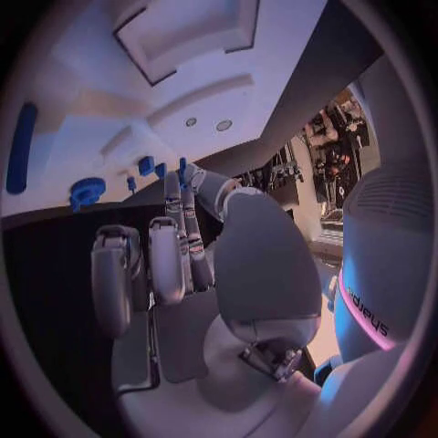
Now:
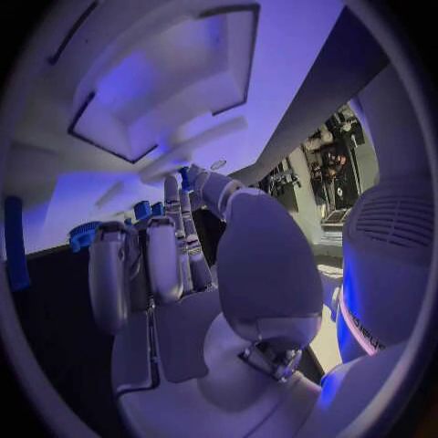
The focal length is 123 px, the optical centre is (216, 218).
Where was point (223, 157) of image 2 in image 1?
[229, 118]
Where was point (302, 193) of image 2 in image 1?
[304, 188]
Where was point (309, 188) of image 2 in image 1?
[311, 184]
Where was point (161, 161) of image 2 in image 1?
[172, 106]
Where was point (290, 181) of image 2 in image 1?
[293, 173]
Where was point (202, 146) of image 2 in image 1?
[211, 97]
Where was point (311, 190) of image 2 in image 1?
[313, 186]
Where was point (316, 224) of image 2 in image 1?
[315, 222]
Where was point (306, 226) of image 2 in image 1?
[305, 222]
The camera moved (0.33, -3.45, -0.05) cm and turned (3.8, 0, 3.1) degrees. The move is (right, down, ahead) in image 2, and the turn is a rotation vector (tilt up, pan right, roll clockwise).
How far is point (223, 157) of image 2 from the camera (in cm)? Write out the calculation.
In image 1: (229, 118)
Lens distortion: too large to triangulate
Depth by eye: about 14.9 cm
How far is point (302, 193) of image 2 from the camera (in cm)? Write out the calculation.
In image 1: (304, 188)
Lens distortion: too large to triangulate
Depth by eye: about 248.4 cm
